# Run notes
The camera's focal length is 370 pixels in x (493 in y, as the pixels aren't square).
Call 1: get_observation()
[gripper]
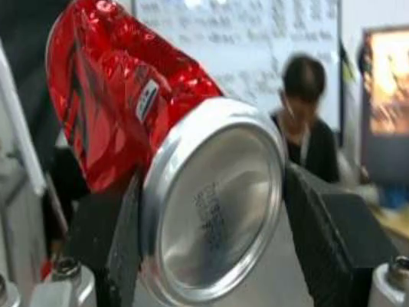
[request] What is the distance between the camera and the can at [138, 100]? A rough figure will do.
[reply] approx. 13 cm
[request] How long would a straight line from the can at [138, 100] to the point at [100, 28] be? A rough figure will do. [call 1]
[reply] approx. 4 cm
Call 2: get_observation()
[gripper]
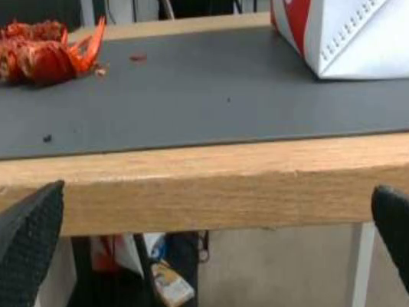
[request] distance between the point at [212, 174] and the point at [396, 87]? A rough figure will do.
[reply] approx. 17 cm
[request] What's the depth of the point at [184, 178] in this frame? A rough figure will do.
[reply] approx. 18 cm
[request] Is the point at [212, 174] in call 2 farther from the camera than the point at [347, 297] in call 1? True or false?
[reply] true
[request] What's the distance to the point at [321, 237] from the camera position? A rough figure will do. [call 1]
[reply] approx. 10 cm
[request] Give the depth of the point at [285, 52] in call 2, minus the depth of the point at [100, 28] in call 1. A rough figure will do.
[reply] 24 cm
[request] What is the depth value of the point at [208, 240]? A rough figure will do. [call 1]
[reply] approx. 13 cm
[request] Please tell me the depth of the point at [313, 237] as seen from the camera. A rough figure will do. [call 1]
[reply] approx. 11 cm
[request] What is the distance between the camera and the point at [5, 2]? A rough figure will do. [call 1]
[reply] approx. 89 cm
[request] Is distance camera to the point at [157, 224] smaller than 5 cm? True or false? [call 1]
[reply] false
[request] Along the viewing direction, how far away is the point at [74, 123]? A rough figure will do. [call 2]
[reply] approx. 25 cm
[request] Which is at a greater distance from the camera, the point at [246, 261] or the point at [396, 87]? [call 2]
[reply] the point at [246, 261]
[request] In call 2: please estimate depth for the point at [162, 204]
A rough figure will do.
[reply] approx. 18 cm
